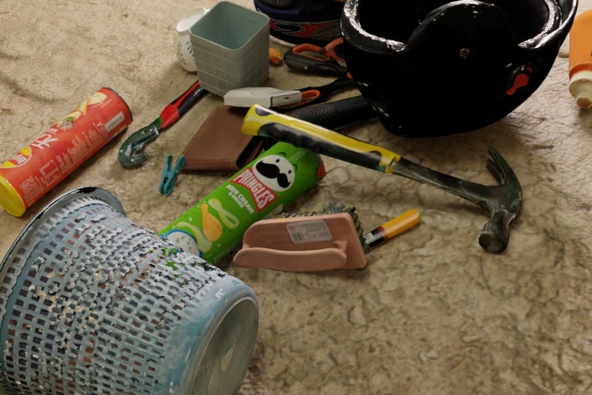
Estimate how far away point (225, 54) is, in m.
1.193
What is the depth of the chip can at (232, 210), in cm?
100.0
